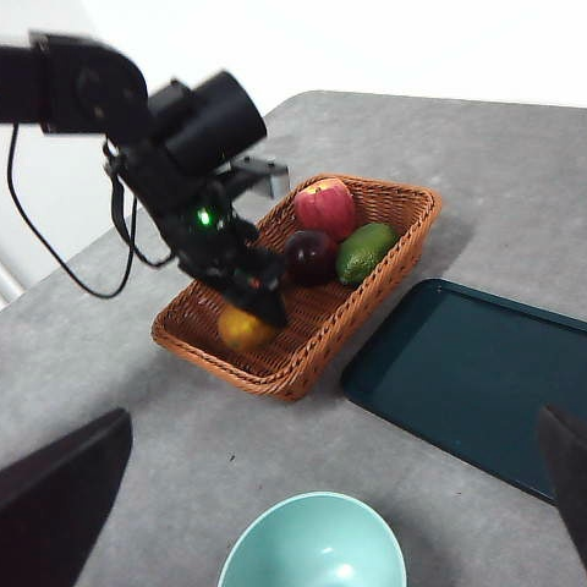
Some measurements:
In its own frame, the gripper should go toward the bowl at 319,538 by 0.01 meters left and 0.23 meters down.
Distance from the claw tips to the dark teal rectangular tray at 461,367 is estimated at 0.38 meters.
